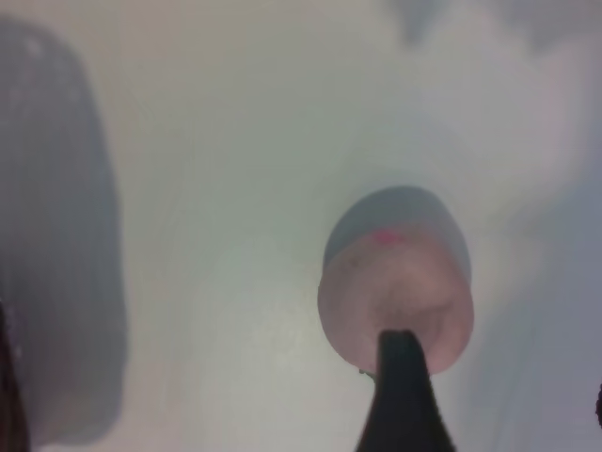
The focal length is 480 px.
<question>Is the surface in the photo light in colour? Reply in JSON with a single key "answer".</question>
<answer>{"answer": "yes"}</answer>
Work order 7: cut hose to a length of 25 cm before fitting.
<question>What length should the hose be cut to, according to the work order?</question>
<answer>The hose should be cut to 25 cm.</answer>
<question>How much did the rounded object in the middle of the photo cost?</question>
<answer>The photo doesn't show what it cost, so I can't tell.</answer>
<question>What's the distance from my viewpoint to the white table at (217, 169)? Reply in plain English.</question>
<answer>10.1 inches.</answer>
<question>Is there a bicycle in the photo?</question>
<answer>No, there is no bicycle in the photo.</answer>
